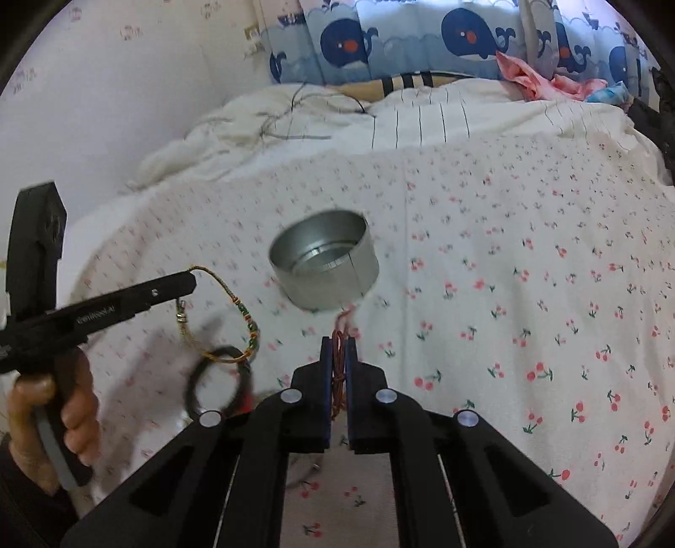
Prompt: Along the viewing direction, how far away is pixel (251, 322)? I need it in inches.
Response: Its depth is about 9.2 inches.

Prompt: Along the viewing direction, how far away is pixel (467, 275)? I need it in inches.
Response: Its depth is about 7.9 inches.

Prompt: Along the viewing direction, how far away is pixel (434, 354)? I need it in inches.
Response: Its depth is about 6.5 inches.

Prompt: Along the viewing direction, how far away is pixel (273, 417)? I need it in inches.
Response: Its depth is about 2.7 inches.

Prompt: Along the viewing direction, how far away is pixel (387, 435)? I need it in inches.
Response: Its depth is about 2.5 inches.

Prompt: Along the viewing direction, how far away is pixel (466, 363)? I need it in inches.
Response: Its depth is about 5.9 inches.

